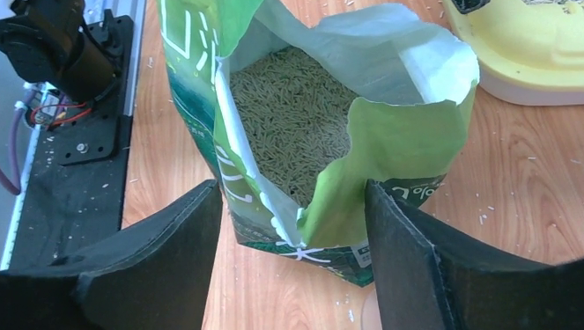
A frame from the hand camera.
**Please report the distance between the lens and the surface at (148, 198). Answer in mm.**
Its depth is about 379mm.

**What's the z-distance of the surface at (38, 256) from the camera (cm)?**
Roughly 37.5cm.

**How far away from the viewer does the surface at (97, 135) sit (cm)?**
The surface at (97, 135) sits about 41.2cm away.

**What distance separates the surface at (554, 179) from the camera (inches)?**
Around 11.9in.

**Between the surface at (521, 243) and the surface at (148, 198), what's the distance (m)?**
Straight line: 0.332m.

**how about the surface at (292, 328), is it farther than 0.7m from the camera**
nope

